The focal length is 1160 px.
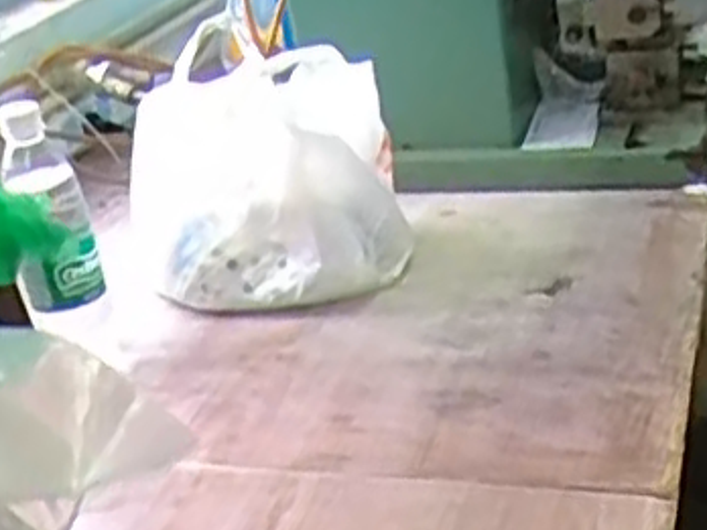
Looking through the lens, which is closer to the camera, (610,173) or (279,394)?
(279,394)

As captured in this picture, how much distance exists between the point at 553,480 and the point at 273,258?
0.352 m

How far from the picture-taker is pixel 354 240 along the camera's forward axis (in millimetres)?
1006

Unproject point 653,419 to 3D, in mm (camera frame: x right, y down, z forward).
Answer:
(208, 107, 795)

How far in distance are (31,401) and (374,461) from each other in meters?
0.681

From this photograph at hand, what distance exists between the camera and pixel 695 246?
1013 millimetres

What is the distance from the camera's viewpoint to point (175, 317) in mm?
1041

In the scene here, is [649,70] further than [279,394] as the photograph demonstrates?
Yes

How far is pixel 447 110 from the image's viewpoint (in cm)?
123.3

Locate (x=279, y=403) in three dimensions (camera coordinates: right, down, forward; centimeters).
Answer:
(-5.7, 10.6, 88.8)

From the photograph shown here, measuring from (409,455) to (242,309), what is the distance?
26.9cm

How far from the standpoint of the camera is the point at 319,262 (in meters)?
0.977

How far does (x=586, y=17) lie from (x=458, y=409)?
1.491ft

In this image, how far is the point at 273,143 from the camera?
38.18 inches

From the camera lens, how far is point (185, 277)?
1.028m

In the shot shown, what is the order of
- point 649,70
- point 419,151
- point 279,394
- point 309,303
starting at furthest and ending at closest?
point 419,151 > point 649,70 > point 309,303 > point 279,394

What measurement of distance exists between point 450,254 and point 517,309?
0.414ft

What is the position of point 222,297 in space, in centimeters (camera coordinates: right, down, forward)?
(-11.5, 2.9, 102.0)

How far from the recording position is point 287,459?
0.820 metres

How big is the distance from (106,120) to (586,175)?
58.9 cm

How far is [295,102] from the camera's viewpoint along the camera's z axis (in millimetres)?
977

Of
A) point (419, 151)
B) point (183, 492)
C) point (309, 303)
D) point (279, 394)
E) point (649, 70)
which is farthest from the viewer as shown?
point (419, 151)

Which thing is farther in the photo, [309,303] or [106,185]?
[106,185]
